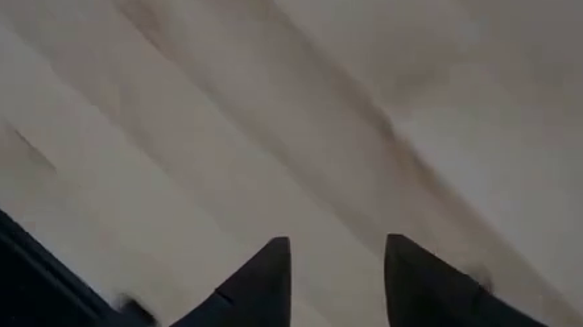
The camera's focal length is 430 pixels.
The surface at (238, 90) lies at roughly 0.179 metres from the camera.
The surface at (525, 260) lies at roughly 0.171 metres from the camera.
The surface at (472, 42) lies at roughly 0.147 metres from the camera.
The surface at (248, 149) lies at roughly 0.188 metres from the camera.
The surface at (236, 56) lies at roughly 0.173 metres from the camera.
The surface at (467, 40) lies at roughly 0.147 metres from the camera.
